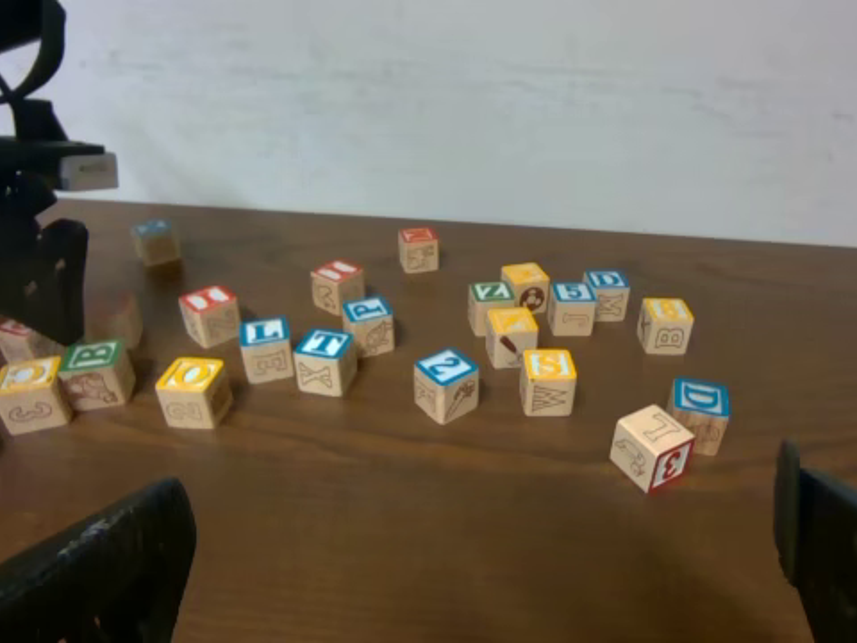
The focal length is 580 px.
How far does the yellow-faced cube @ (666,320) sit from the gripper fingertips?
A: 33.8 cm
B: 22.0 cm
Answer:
A: 33.8 cm
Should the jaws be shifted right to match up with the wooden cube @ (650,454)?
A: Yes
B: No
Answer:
A: Yes
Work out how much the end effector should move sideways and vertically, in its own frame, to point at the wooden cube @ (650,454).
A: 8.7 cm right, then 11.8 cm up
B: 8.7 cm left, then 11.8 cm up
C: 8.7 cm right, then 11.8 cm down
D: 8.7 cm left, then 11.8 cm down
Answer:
C: 8.7 cm right, then 11.8 cm down
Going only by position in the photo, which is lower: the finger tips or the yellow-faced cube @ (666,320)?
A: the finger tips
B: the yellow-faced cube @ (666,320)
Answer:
A: the finger tips
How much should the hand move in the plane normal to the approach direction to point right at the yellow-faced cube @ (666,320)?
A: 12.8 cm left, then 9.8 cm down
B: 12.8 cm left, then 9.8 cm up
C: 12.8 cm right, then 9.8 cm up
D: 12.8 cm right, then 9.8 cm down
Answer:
D: 12.8 cm right, then 9.8 cm down
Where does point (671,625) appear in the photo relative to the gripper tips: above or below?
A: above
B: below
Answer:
B: below
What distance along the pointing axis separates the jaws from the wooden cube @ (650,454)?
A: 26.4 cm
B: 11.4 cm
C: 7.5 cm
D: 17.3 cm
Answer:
D: 17.3 cm
